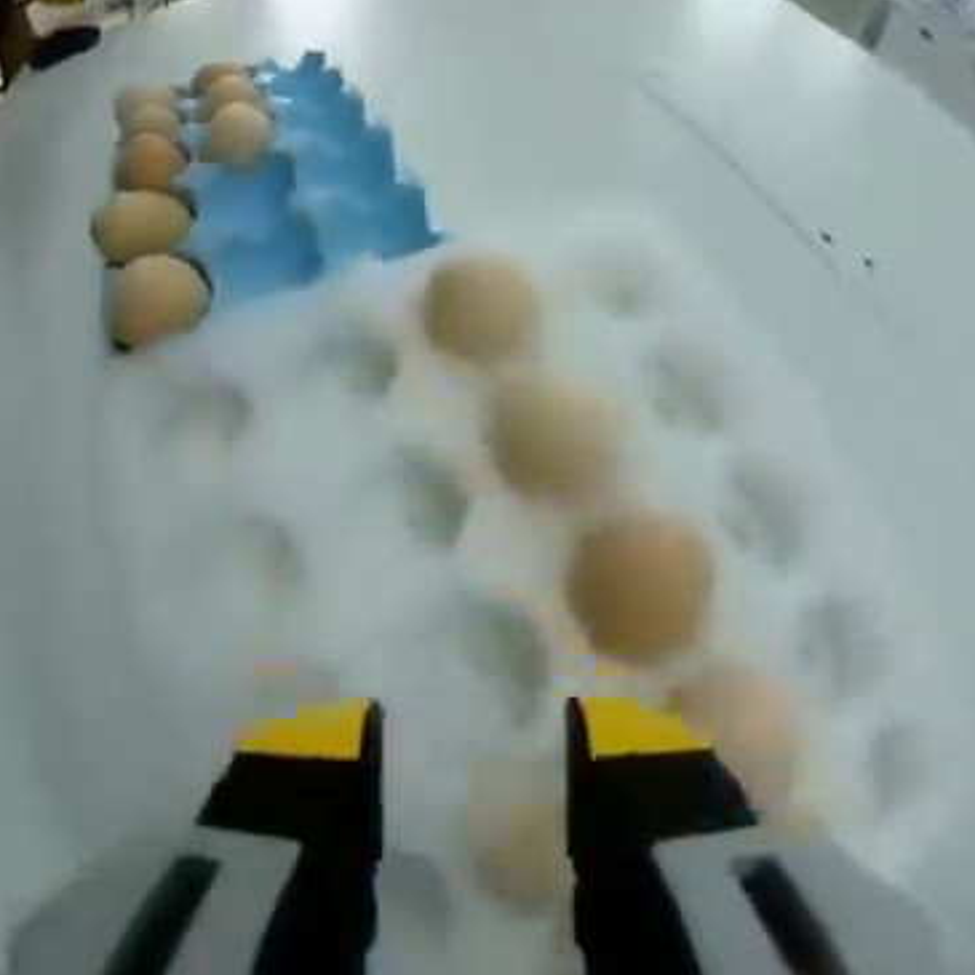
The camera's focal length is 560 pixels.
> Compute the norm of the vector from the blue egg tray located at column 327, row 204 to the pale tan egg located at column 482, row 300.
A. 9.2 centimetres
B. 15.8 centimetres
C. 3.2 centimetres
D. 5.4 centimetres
A
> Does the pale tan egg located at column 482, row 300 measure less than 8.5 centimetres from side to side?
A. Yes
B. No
A
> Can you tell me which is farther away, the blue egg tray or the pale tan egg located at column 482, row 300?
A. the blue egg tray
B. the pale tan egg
A
